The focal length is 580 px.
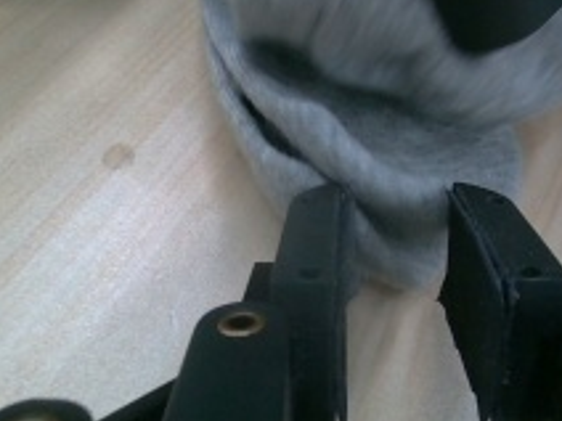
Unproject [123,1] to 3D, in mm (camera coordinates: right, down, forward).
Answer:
(-38, -51, 142)

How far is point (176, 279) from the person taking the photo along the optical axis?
0.11m

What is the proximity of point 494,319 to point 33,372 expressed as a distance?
7.6 centimetres

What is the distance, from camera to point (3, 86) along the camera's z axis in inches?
4.94

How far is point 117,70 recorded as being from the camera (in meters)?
0.13

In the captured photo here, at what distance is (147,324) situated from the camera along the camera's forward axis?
10.8 centimetres

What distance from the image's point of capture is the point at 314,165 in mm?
98

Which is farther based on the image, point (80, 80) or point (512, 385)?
point (80, 80)

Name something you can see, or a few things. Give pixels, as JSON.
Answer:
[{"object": "grey sock", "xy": [377, 78]}]

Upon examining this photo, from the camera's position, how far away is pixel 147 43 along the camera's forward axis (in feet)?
0.45

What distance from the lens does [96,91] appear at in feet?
0.42

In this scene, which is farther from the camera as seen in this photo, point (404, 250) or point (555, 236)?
point (555, 236)

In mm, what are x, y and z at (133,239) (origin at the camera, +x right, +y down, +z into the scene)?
(-28, 6, 115)

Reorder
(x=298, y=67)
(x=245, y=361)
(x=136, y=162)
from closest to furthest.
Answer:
(x=245, y=361)
(x=298, y=67)
(x=136, y=162)

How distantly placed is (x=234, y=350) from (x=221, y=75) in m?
0.07

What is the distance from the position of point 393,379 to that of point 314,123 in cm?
5.3

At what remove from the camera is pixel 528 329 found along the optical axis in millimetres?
68

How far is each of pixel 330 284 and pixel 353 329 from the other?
0.05 metres
